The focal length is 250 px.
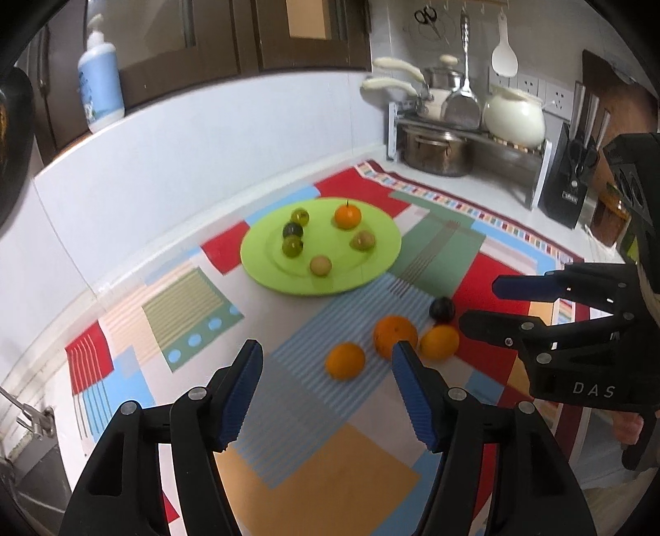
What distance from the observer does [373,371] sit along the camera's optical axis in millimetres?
219

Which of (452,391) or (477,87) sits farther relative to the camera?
(477,87)

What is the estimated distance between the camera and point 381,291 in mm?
290

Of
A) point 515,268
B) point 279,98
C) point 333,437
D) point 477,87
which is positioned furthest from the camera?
point 477,87

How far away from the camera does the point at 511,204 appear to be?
44.2 centimetres

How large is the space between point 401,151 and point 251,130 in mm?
428

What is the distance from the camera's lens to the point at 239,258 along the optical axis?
0.352 metres

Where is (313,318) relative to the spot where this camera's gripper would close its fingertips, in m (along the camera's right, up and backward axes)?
(-0.014, -0.007, -0.138)

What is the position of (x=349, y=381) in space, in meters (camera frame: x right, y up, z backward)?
(0.020, -0.091, -0.214)

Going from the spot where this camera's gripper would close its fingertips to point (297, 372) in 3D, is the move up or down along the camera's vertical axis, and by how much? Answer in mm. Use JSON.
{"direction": "down", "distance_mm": 52}

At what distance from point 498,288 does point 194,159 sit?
0.398m

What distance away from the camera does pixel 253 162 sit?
0.382m

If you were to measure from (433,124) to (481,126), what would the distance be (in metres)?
0.119

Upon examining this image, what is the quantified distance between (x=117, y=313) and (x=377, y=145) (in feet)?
2.207

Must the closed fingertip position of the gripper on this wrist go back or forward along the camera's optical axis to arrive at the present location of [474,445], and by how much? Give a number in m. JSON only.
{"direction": "back", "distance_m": 0.082}

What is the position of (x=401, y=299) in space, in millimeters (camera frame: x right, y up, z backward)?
(84, -23, -277)

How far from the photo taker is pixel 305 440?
176 millimetres

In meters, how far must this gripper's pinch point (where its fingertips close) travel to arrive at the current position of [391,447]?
0.118

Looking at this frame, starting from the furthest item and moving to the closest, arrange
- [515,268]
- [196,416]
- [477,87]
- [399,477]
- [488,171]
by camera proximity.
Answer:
[488,171] → [477,87] → [515,268] → [399,477] → [196,416]

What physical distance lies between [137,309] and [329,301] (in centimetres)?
27.6

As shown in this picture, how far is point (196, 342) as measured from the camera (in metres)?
0.253

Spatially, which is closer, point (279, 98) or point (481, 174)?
point (279, 98)

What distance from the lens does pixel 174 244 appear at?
33.1 cm

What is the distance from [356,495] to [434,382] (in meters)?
0.140

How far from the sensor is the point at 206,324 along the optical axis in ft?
0.889

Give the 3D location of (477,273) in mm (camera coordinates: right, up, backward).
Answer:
(201, 8, -297)
